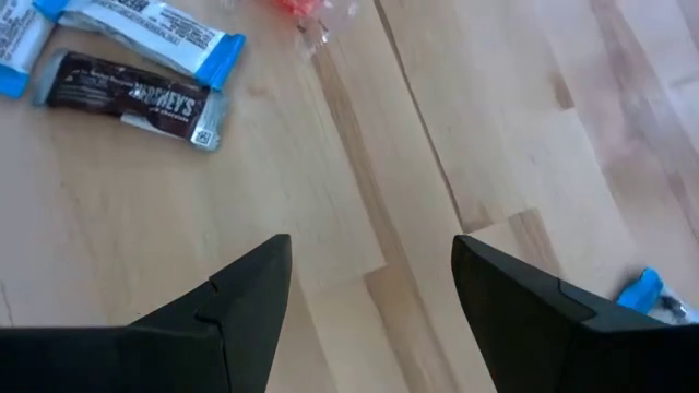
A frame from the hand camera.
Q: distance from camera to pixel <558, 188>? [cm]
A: about 19.1 centimeters
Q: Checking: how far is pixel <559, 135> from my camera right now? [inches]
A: about 7.7 inches
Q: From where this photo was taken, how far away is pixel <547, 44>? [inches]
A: about 7.9 inches
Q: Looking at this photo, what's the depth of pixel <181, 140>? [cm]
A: about 17.1 centimeters
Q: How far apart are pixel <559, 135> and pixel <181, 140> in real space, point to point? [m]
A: about 0.198 meters
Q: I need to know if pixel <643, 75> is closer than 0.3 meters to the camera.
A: yes
